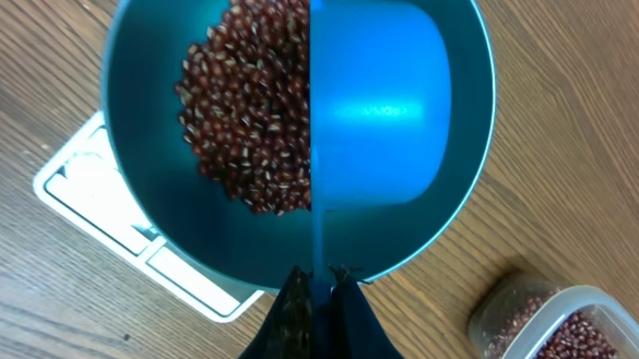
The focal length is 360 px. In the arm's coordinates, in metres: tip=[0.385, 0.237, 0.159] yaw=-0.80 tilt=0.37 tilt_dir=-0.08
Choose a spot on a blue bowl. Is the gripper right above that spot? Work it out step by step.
Blue bowl: at (250, 246)
Spot straight below the gripper: (276, 188)
Gap right in the image ≈ -0.016 m
Gap up in the image ≈ -0.024 m
Image right, in the arm's axes = (cos(yaw), sin(yaw)) = (cos(-0.80), sin(-0.80)) = (0.697, -0.717)
Image up, in the arm's axes = (-sin(yaw), cos(yaw)) = (0.717, 0.697)
Move = gap right × image right + gap up × image up = -0.016 × (0.697, -0.717) + (-0.024) × (0.717, 0.697) = (-0.028, -0.005) m
Target = tip + move = (0.385, 0.237) + (-0.028, -0.005) = (0.357, 0.232) m
Length of the move = √((-0.028)² + (-0.005)²) = 0.028 m
Lined up (within 0.02 m)? 0.028 ≥ 0.02, so no
